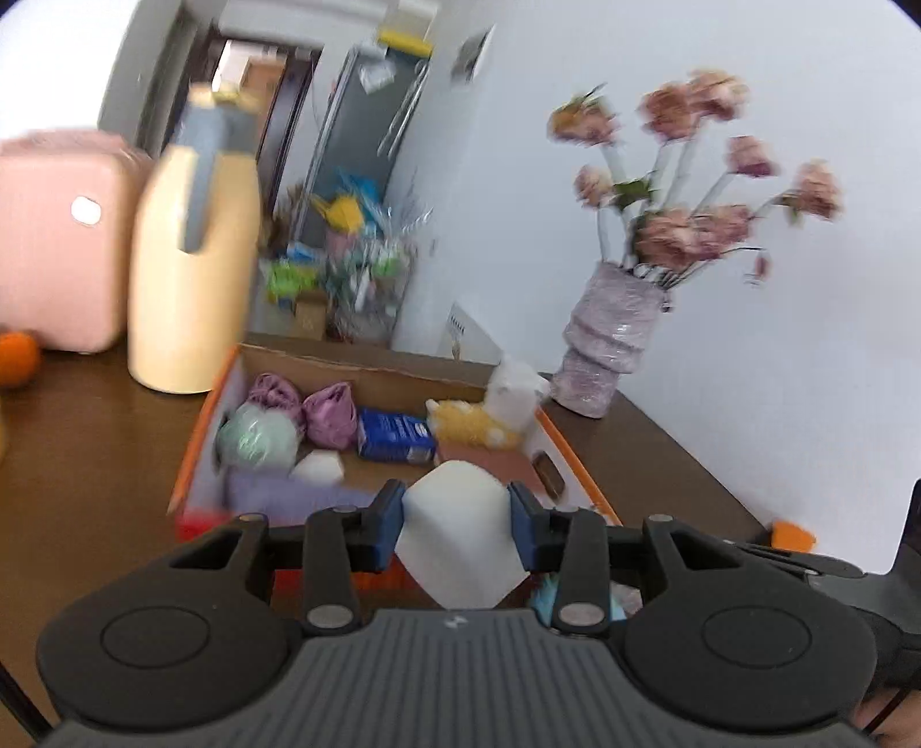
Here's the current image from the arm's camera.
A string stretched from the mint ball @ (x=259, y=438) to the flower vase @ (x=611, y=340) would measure 509 mm.
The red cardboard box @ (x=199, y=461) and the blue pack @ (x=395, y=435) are 205 mm apart.
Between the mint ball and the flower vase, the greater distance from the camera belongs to the flower vase.
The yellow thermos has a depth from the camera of 339 mm.
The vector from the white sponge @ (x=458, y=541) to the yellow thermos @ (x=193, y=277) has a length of 357 mm.
